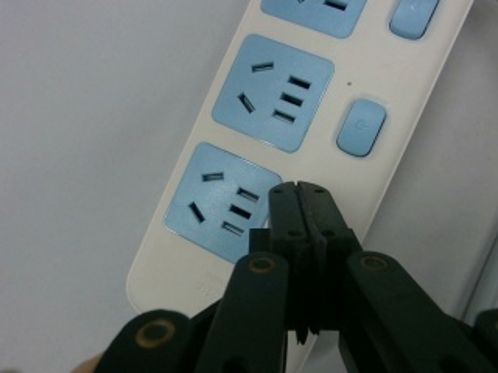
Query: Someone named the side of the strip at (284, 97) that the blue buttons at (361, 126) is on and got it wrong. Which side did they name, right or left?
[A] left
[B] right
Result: [A] left
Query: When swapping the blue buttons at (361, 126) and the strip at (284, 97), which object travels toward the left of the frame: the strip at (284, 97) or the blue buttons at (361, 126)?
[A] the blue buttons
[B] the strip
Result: [A] the blue buttons
